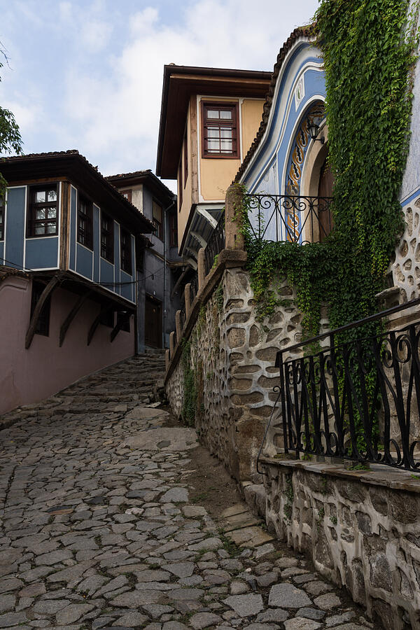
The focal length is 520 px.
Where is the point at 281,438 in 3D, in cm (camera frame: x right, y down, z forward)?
(76, 132, 556)

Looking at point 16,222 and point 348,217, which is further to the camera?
point 16,222

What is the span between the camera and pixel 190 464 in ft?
22.6

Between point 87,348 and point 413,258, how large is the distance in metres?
11.9

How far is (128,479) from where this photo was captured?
6.50 meters

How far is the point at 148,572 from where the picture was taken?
12.5 feet

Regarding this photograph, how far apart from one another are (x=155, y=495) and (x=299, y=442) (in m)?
2.39

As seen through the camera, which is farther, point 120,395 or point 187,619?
point 120,395

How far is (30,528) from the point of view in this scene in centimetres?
511

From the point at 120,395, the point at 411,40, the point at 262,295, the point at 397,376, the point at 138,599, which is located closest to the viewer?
the point at 397,376

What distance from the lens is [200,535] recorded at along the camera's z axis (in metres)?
4.58

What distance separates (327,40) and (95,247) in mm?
9651

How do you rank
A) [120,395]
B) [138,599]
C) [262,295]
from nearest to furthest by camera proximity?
[138,599], [262,295], [120,395]

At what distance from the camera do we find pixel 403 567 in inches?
98.6

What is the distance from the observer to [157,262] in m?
21.1

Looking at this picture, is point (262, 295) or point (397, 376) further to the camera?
point (262, 295)

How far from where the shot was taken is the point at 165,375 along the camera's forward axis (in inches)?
479

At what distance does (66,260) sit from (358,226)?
8.79m

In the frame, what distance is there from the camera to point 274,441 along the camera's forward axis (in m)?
5.55

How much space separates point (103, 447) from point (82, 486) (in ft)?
6.63

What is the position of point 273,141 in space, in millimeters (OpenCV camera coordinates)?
(1091, -2997, 8961)

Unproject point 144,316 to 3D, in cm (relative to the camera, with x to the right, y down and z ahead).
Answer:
(-246, 7, 1956)

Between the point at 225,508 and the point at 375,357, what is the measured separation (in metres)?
2.99
